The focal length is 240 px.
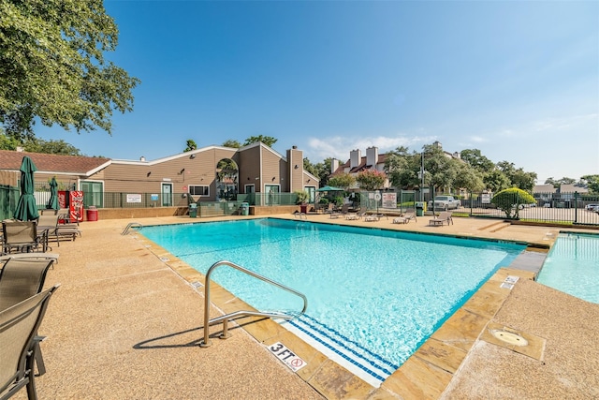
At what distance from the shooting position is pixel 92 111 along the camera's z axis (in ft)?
43.2

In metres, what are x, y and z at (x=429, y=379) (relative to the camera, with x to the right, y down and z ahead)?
(1.07, 1.49, 2.02)

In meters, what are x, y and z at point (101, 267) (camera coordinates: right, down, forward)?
(-4.33, 1.48, 5.35)

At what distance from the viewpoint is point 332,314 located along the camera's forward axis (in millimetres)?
4484

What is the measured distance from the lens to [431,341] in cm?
262

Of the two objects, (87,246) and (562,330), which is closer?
(562,330)

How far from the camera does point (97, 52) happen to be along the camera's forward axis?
1180 cm

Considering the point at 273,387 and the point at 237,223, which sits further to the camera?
the point at 237,223

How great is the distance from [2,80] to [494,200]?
2176 centimetres

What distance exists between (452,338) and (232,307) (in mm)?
2707

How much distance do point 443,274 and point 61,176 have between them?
25107 mm

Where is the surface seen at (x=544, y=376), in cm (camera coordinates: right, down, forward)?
(208, 149, 207)

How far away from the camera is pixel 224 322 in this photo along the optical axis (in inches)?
105

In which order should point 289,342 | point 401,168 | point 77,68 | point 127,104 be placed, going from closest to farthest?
point 289,342 → point 77,68 → point 127,104 → point 401,168

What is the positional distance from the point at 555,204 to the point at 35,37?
3095 centimetres

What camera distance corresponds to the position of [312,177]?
25.6 meters

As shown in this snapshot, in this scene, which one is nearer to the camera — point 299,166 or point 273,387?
point 273,387

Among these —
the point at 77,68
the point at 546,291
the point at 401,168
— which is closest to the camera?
the point at 546,291

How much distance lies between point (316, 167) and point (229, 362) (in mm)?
48624

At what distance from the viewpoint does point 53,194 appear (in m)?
12.3

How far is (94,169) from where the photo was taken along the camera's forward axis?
18.2 meters

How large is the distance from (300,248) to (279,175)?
14.3 meters

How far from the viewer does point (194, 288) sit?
4.16 m
